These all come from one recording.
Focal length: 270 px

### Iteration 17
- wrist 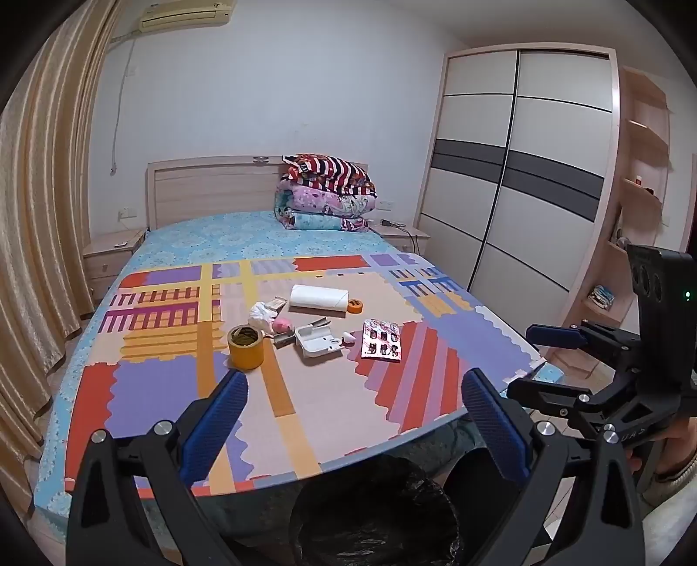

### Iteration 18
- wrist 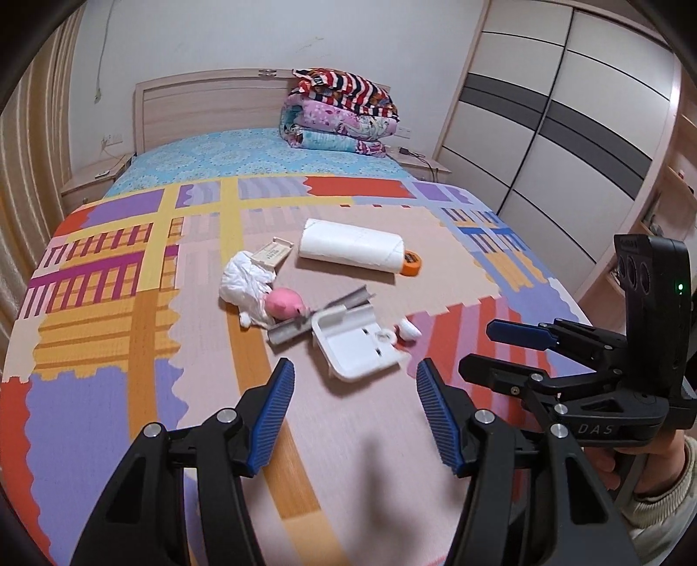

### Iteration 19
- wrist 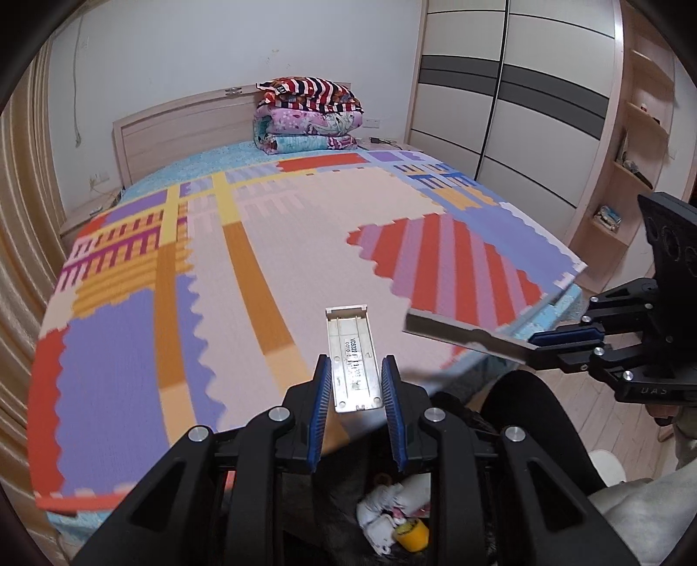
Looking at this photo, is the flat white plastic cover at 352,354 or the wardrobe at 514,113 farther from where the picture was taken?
the wardrobe
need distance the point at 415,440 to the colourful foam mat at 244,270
8.9 inches
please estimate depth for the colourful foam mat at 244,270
9.7 inches
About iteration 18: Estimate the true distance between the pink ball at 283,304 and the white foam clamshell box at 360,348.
2.6 inches
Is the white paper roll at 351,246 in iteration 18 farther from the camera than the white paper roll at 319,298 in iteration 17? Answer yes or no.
no
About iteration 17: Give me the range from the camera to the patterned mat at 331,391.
12.8 inches
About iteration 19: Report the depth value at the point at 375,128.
80.0 inches
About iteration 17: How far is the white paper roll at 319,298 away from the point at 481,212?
77.2 inches
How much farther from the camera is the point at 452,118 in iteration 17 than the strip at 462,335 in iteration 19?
71.1 inches
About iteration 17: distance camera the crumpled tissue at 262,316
15.4 inches
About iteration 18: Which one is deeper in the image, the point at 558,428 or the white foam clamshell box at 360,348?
the white foam clamshell box at 360,348
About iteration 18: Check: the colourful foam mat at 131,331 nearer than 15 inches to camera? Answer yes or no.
yes
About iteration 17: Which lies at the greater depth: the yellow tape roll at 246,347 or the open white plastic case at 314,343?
the open white plastic case
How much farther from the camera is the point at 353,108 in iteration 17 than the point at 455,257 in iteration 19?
59.1 inches
